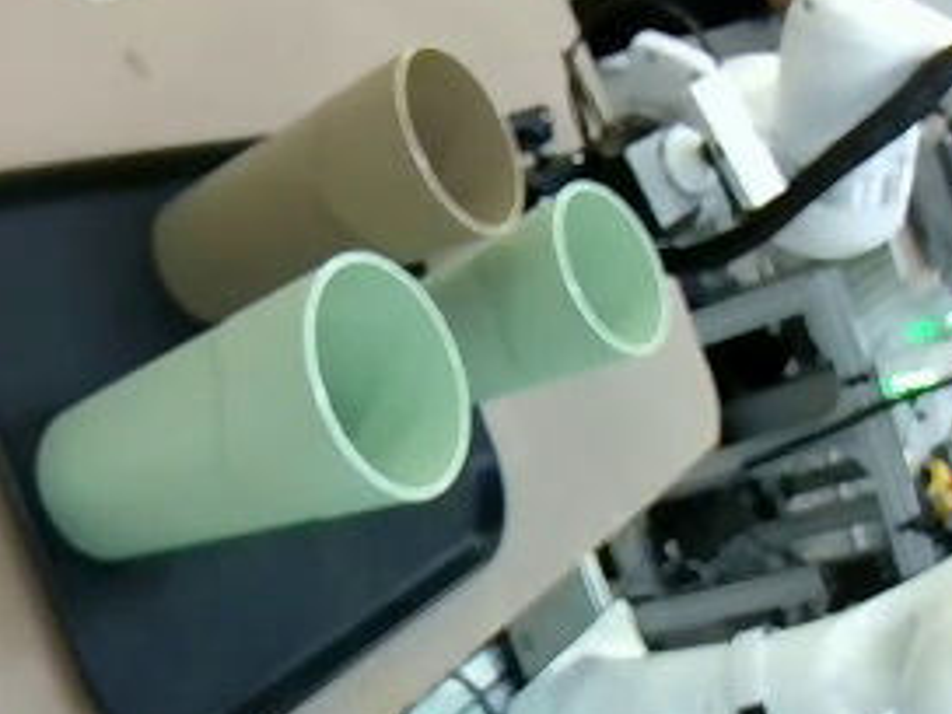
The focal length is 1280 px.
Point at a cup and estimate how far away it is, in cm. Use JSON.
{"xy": [400, 166], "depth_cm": 49.5}
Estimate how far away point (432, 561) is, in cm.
69.9
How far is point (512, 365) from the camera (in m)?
0.61
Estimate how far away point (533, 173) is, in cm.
72.4
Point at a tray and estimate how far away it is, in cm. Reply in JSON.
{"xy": [197, 645], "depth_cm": 54.9}
